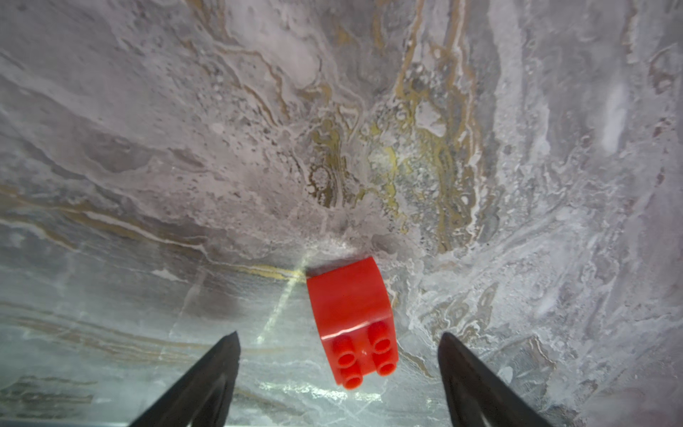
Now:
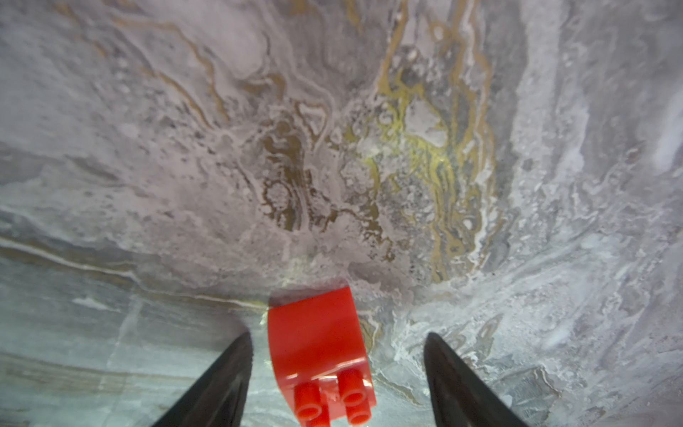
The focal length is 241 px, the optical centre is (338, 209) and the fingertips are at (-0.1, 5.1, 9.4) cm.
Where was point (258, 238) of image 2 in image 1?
[302, 214]
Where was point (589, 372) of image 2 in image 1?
[577, 341]
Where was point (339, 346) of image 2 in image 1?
[368, 310]
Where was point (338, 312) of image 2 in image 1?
[365, 280]
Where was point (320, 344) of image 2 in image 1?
[352, 309]
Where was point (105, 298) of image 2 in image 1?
[178, 269]
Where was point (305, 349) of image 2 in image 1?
[340, 314]
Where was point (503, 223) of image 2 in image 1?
[493, 199]
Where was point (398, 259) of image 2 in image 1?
[411, 232]
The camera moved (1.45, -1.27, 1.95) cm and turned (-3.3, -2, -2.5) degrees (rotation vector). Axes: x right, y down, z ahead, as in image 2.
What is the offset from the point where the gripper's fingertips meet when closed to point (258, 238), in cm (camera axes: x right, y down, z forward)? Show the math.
In image 1: (302, 214)
Lens distortion: small
With the camera's turn undone = (302, 214) rotated by (3.3, 2, 2.5) degrees = (311, 199)
Shift in x = 311 - 258 = 53 px
Pixels from centre = 311 - 338 = -27 px
Depth = (focal length * move right - pixels from centre * move ahead) / shift = (241 * 1.45 - (-27) * 1.95) / 53 = (349.45 - (-52.65)) / 53 = 402.1 / 53 = 7.6 cm
Right of the camera = (x - centre x) * depth / focal length = (258 - 338) * 7.6 / 241 = -2.5 cm
Down from the camera = (y - centre y) * depth / focal length = (238 - 209) * 7.6 / 241 = 0.9 cm
From the fingertips = (right, down, depth) - fingertips = (-2.5, 0.9, 7.6) - (-0.1, 5.1, 9.4) = (-2.4, -4.2, -1.8) cm
Would closing now pinch that exact spot? no
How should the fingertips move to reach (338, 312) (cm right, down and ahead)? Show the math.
In image 1: (365, 280)
Lens distortion: small
With the camera's turn undone = (365, 280) rotated by (3.3, 2, 2.5) degrees = (370, 267)
Shift in y = 267 - 312 = -45 px
Pixels from centre = 267 - 209 = 58 px
Depth = (focal length * move down - pixels from centre * move ahead) / shift = (241 * (-1.27) - 58 * 1.95) / (-45) = (-306.07 - 113.1) / (-45) = -419.17 / (-45) = 9.3 cm
Right of the camera ≈ 0.0 cm
Down from the camera ≈ 3.7 cm
From the fingertips = (right, down, depth) - fingertips = (0.0, 3.7, 9.3) - (-0.1, 5.1, 9.4) = (0.1, -1.4, -0.1) cm
Would closing now pinch that exact spot? maybe
